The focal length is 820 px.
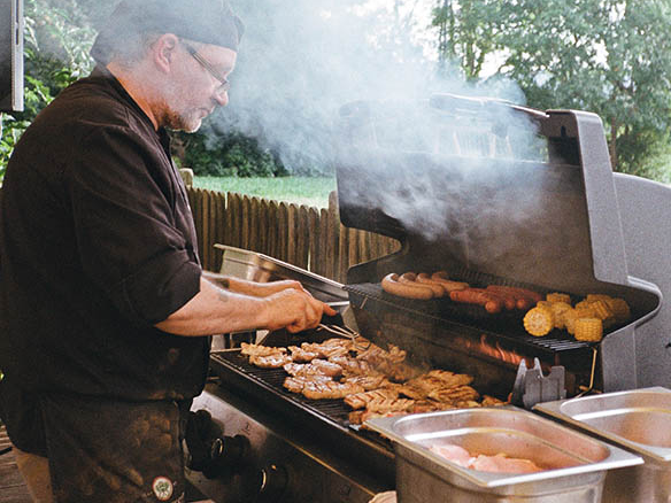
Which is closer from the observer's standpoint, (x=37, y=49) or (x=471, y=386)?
(x=471, y=386)

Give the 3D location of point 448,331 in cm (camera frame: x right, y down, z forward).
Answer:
(32, 23, 234)

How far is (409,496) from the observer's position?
163cm

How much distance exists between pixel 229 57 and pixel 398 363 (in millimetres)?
1065

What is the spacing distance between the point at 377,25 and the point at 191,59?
6479 mm

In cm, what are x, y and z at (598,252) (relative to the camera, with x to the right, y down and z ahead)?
(62, 0, 190)

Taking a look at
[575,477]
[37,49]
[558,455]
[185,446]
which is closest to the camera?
[575,477]

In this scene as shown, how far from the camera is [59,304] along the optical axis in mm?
2206

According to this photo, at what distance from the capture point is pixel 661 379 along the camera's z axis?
2.23 meters

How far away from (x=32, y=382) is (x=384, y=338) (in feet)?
3.68

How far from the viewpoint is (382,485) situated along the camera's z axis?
1926 mm

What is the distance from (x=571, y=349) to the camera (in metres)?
1.96

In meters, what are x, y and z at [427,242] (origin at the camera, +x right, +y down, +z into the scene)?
(0.34, -0.03, 2.98)

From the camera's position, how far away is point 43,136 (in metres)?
2.20

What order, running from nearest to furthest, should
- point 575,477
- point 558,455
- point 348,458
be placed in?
1. point 575,477
2. point 558,455
3. point 348,458

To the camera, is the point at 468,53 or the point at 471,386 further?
the point at 468,53

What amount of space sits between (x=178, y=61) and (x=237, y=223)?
4528mm

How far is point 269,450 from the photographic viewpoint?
237 centimetres

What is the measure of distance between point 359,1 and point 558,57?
5720 millimetres

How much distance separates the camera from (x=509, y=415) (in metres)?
1.85

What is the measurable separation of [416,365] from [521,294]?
40 cm

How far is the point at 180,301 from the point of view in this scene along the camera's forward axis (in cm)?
211

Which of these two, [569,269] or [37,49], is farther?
[37,49]
